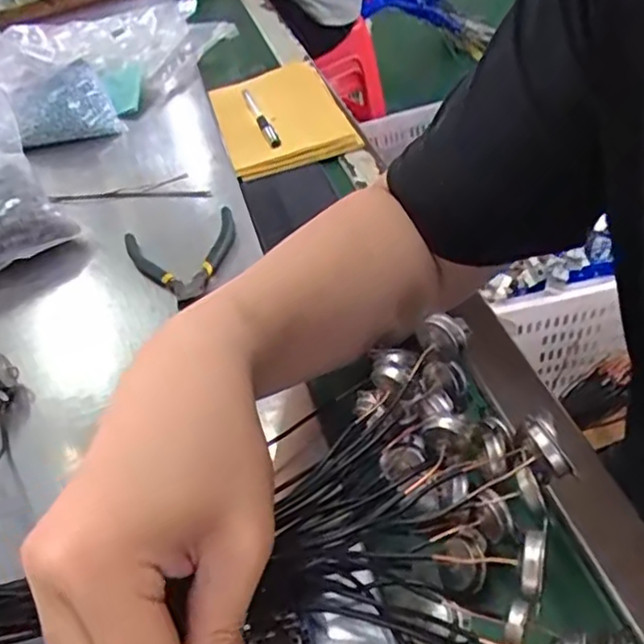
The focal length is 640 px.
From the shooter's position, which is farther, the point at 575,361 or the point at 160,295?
the point at 575,361

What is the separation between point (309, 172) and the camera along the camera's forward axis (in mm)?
628

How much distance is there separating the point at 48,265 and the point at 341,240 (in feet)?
0.95

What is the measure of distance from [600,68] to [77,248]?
0.43m

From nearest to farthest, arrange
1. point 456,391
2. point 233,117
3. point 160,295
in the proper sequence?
point 456,391, point 160,295, point 233,117

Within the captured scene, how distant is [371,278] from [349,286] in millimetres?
18

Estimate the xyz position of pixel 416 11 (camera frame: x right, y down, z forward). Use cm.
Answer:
(38.5, -126.2, 260.8)

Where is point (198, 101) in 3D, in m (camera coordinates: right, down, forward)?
(-0.157, -0.280, 0.813)

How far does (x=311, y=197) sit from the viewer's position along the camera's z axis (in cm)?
63.2

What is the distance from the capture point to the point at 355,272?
0.37 meters

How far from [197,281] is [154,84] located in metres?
0.41

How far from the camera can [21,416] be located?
16.78 inches

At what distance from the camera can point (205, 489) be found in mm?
213

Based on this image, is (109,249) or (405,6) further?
(405,6)

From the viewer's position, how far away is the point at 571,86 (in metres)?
0.29

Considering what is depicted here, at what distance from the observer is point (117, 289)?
49.2cm

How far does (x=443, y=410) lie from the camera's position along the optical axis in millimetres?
327

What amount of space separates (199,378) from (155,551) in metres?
0.07

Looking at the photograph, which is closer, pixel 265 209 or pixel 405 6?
pixel 265 209

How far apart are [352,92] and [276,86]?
1.05 metres

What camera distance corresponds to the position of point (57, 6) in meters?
1.03

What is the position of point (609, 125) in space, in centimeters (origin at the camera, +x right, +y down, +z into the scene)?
(12.9, -8.8, 28.7)

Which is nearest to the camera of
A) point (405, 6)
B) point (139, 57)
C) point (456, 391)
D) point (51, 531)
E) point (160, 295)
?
point (51, 531)
